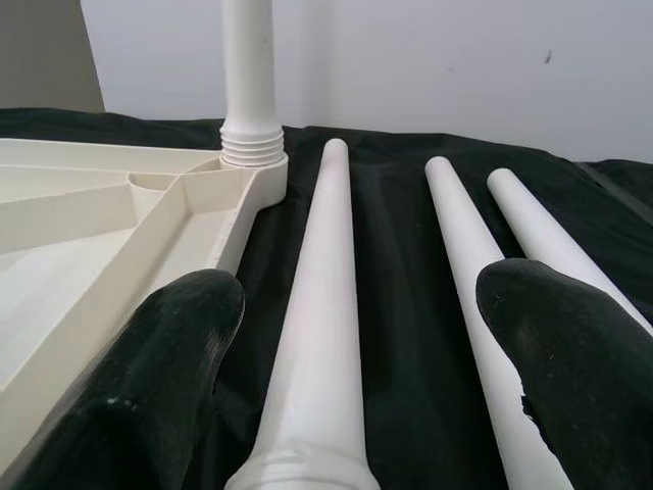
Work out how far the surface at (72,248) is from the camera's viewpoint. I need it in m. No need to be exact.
0.27
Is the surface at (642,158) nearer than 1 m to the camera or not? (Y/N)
Y
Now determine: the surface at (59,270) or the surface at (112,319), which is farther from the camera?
surface at (59,270)
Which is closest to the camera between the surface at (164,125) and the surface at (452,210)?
surface at (452,210)
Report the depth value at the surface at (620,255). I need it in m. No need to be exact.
0.30
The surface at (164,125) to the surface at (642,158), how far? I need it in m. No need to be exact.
0.55
